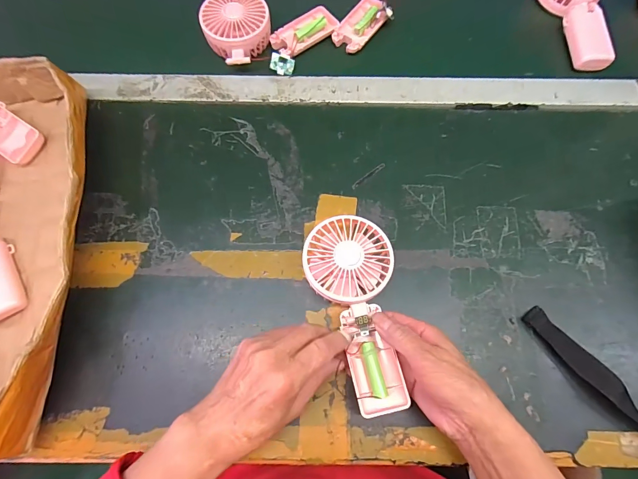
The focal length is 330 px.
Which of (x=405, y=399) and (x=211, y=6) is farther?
(x=211, y=6)

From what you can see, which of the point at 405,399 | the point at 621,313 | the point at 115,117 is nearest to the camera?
the point at 405,399

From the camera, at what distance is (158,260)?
365 mm

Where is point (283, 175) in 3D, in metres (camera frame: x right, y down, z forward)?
(-0.043, -0.077, 0.400)

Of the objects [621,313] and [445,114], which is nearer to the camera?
[621,313]

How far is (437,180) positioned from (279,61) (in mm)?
256

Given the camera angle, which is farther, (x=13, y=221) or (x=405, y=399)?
(x=13, y=221)

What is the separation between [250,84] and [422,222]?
279 millimetres

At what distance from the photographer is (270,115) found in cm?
42.4

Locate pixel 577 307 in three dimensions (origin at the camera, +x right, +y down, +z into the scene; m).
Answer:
(0.273, 0.071, 0.352)

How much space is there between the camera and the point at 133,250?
0.365 m

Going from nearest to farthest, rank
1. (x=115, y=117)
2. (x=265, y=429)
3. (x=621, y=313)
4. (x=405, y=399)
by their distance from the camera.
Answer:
(x=265, y=429), (x=405, y=399), (x=621, y=313), (x=115, y=117)

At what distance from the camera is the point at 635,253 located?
0.370 meters

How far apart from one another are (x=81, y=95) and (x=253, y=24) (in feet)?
0.727

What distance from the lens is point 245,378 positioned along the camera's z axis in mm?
256

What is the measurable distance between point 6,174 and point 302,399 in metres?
0.414

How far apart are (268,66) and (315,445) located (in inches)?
17.45

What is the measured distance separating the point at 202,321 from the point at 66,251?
0.460ft

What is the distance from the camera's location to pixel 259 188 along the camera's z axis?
15.61 inches

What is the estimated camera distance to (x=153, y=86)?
1.408 feet

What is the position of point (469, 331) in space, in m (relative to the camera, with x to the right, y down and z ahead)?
(0.156, 0.094, 0.344)

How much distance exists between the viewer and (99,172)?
393 millimetres

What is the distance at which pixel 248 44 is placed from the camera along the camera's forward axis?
42.5 centimetres
